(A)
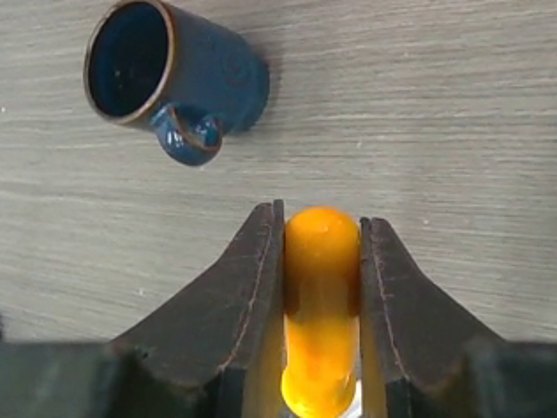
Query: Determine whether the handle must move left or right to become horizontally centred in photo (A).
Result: right
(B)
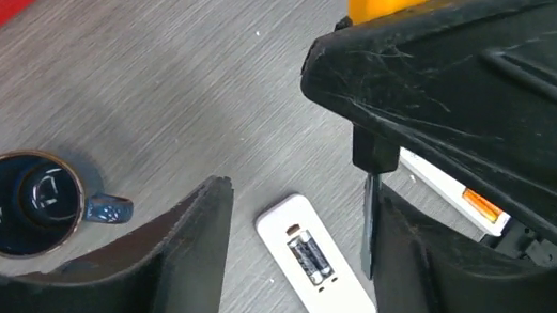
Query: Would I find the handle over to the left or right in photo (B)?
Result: left
